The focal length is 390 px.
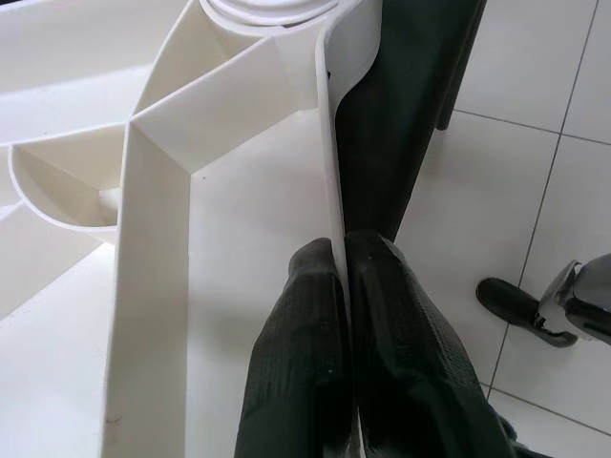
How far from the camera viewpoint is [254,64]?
11.8cm

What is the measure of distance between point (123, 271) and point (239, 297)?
1.36 inches

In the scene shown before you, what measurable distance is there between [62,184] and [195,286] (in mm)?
69

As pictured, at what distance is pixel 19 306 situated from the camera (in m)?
0.148

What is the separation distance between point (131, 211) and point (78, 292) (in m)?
0.054

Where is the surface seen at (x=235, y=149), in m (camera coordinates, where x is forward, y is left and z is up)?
(0.145, 0.027, 0.030)

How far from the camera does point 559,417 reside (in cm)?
64.0

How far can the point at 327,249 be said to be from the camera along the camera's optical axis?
8.5cm

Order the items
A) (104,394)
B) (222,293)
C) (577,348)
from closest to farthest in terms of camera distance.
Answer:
(104,394)
(222,293)
(577,348)

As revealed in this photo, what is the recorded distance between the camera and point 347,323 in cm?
7.3

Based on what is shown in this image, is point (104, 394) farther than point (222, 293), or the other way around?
point (222, 293)

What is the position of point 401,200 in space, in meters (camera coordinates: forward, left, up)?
(0.125, -0.030, 0.009)

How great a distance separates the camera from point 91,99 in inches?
7.19

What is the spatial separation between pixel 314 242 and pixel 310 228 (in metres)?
0.036

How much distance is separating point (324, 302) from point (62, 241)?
0.410 ft

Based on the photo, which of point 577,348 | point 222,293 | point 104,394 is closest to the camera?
point 104,394

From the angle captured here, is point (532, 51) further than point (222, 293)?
Yes

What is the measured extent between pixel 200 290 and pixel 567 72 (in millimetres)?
996

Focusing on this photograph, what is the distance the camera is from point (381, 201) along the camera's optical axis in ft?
0.402

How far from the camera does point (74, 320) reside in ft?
0.470

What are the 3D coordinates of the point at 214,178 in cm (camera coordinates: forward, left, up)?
(14.4, 3.5, 1.8)

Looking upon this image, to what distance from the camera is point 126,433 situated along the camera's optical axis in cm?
9.5
